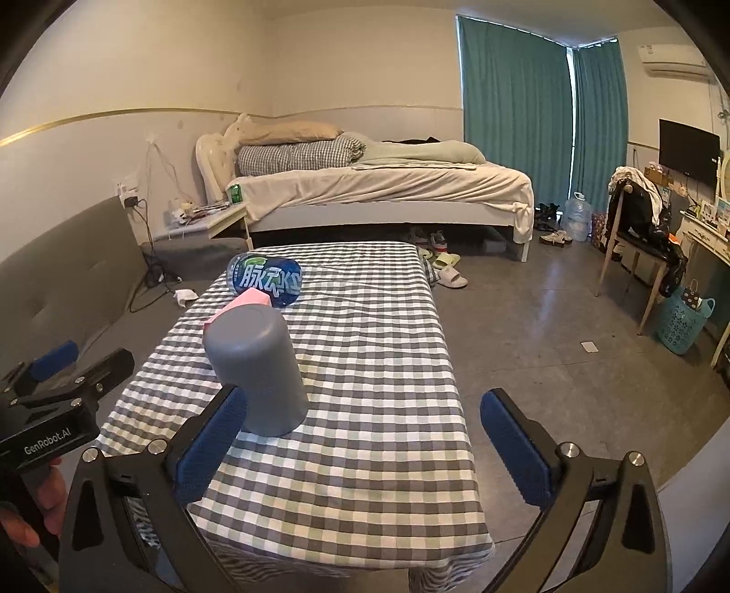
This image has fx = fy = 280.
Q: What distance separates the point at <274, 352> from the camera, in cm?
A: 19.2
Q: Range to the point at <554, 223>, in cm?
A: 265.3
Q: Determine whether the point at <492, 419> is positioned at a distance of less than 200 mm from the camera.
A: yep
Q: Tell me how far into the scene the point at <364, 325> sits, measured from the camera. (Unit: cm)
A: 35.8
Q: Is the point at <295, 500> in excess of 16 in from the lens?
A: nope
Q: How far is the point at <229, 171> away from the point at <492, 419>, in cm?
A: 208.1
